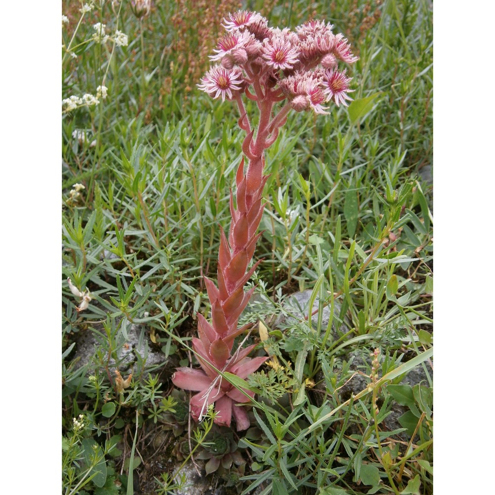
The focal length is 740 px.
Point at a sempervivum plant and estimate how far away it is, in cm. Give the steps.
Position in the image: (273, 93)
Endpoints: (199, 417), (285, 28)
Size in pixels = √((285 − 199)² + (417 − 28)²) = 398 px
Real size ≈ 20.9 cm
Depth = focal length × real size ÷ size in pixels = 740 × 20.9 ÷ 398 = 38.9 cm
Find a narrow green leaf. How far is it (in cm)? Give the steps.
Position in the image: (299, 374)
Endpoints: (298, 405), (310, 306)
Size in pixels = √((310 − 298)² + (405 − 306)²) = 100 px
Real size ≈ 6.0 cm
Depth = focal length × real size ÷ size in pixels = 740 × 6.0 ÷ 100 = 44.4 cm
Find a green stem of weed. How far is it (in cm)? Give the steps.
Position in the image: (142, 64)
Endpoints: (140, 18), (143, 108)
Size in pixels = √((143 − 140)² + (108 − 18)²) = 90 px
Real size ≈ 8.1 cm
Depth = focal length × real size ÷ size in pixels = 740 × 8.1 ÷ 90 = 66.6 cm
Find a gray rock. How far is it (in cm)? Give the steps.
Position in the image: (123, 351)
Endpoints: (75, 347), (164, 354)
Size in pixels = √((164 − 75)² + (354 − 347)²) = 89 px
Real size ≈ 5.8 cm
Depth = focal length × real size ÷ size in pixels = 740 × 5.8 ÷ 89 = 48.2 cm
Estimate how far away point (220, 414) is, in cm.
44.2
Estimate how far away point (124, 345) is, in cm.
47.1
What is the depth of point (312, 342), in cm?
44.8
